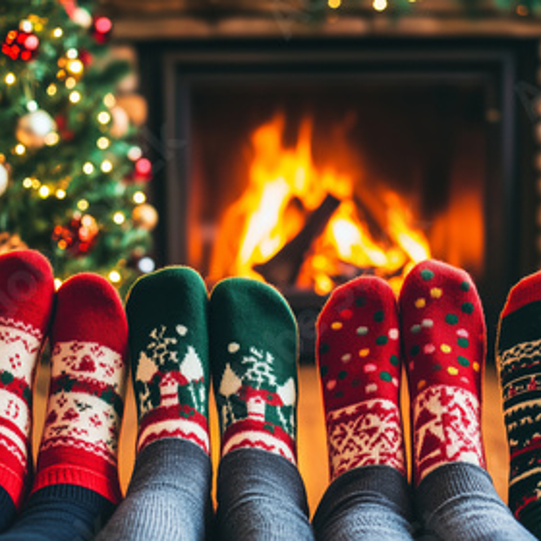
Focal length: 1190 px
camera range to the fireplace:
237 centimeters
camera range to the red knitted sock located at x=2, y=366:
130 centimeters
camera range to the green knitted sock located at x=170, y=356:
136 centimeters
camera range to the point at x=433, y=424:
131 centimeters
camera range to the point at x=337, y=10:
224 centimeters
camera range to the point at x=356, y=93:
236 centimeters
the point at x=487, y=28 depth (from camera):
227 centimeters
